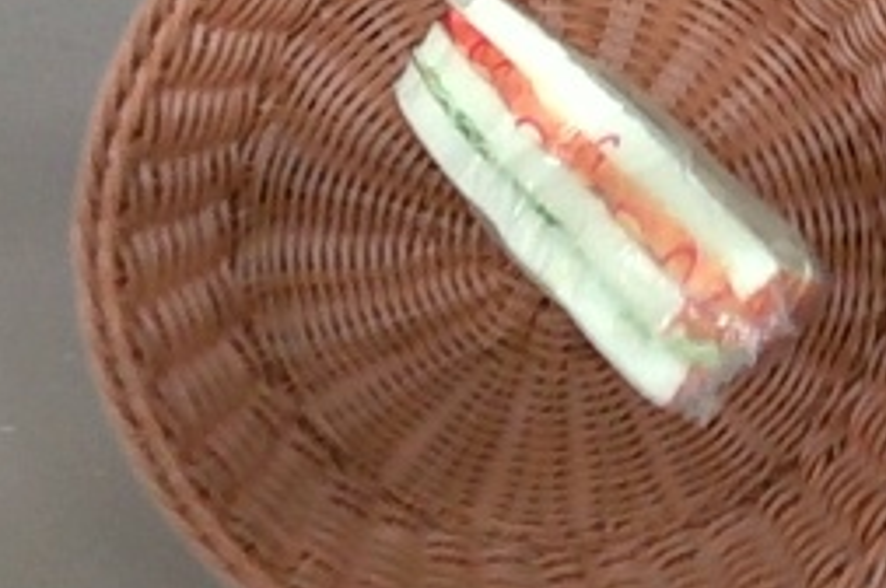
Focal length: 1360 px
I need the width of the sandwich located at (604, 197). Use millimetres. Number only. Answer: 55
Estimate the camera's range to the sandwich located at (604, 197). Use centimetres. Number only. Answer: 36.0
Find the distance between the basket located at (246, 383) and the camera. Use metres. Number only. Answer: 0.458
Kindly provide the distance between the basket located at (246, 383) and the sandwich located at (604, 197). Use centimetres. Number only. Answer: 16.8
